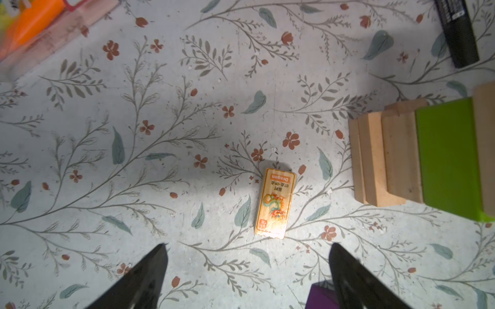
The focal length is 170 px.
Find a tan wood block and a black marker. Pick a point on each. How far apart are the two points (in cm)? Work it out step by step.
Tan wood block: pixel (379, 197), depth ≈ 14.7 cm
Black marker: pixel (452, 11), depth ≈ 15.7 cm
Gap across the image ≈ 17.2 cm
Depth gap = 15.7 − 14.7 = 1.0 cm
Straight-line distance = √(gap across the image² + depth gap²) = √(17.2² + 1.0²) = 17.2 cm
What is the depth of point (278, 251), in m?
0.178
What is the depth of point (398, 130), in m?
0.129
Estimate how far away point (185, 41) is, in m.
0.172
